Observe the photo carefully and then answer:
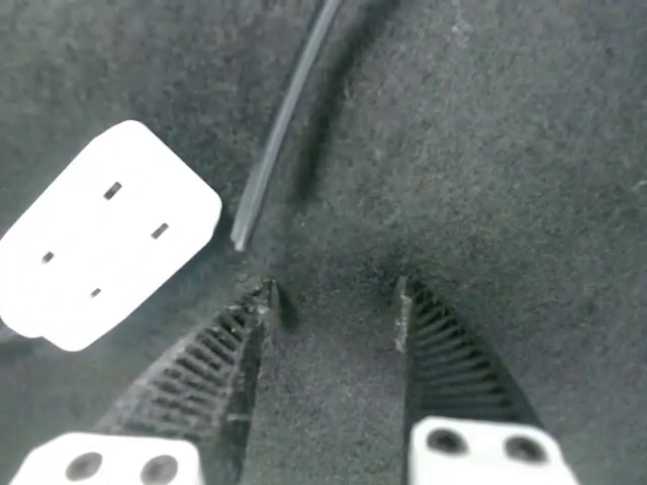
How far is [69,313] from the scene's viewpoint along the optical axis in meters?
0.119

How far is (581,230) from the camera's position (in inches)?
4.67

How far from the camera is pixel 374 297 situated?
0.413 feet

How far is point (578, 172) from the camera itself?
114 millimetres

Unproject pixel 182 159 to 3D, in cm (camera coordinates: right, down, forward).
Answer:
(-3.4, -2.0, 11.7)

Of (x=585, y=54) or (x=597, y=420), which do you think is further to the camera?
(x=597, y=420)

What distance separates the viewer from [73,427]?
139mm

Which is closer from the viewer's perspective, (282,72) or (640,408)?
(282,72)

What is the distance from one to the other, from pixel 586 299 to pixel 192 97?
0.116 m

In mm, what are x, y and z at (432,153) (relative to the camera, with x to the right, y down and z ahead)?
(28, -21, 114)

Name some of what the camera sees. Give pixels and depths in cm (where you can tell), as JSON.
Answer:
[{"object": "white outlet socket", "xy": [107, 231], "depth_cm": 11.3}, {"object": "grey wire", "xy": [268, 161]}]

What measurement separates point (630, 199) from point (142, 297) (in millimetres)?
127

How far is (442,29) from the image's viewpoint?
0.106 m

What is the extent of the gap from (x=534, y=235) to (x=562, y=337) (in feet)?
0.104

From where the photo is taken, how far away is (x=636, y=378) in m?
0.131

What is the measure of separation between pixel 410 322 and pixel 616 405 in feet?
0.251

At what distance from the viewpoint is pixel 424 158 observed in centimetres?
11.4
